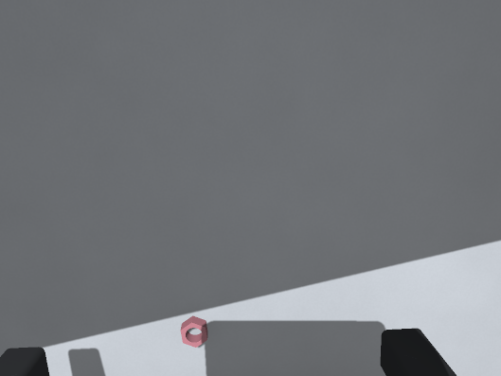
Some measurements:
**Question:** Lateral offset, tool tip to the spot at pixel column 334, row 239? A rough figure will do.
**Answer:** It comes to 0.04 m right.

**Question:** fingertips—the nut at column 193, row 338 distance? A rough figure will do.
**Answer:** Distance is 0.04 m.

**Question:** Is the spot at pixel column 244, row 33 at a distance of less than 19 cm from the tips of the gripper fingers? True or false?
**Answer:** true

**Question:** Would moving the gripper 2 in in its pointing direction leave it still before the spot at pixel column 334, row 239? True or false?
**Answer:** false

